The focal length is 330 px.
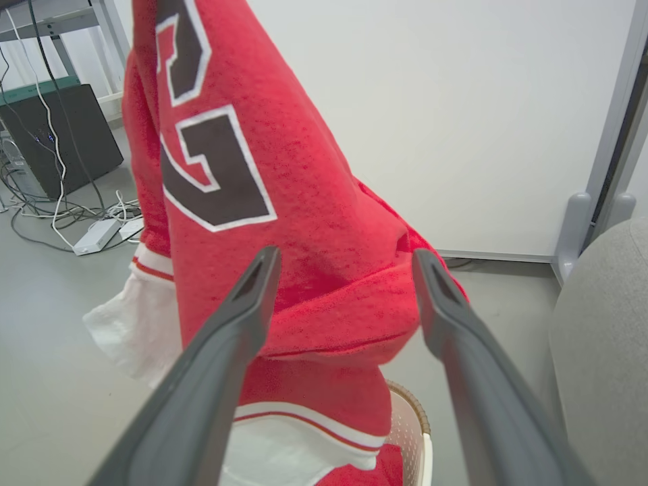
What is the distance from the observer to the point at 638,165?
55.1 cm

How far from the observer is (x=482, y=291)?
762 mm

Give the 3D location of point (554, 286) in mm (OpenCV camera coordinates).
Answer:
(545, 104, 734)

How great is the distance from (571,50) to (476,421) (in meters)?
0.674

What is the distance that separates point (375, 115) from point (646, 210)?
57.5 cm

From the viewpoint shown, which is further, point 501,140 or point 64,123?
point 64,123

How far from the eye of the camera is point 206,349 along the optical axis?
7.3cm

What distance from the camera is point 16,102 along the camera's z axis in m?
1.352

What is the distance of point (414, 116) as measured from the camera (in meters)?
0.633

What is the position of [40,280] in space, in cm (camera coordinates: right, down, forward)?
(-90.2, 11.9, 108.2)

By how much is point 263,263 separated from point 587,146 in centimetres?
71.0

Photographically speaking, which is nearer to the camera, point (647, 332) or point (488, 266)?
point (647, 332)

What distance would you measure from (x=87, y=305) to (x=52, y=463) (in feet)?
1.487

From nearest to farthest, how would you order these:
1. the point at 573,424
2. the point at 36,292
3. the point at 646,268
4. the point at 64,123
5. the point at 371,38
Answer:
the point at 646,268, the point at 573,424, the point at 371,38, the point at 36,292, the point at 64,123

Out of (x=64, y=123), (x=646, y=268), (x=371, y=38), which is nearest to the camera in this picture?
(x=646, y=268)

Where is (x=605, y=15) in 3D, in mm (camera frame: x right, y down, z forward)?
(437, -355, 454)

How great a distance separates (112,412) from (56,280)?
634mm

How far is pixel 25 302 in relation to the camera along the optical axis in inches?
39.26

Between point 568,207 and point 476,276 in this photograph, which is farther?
point 476,276

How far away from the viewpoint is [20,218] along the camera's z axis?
153.0 centimetres

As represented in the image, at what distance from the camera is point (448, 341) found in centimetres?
7.4

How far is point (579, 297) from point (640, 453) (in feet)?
0.677

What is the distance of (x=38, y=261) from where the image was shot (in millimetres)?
1185
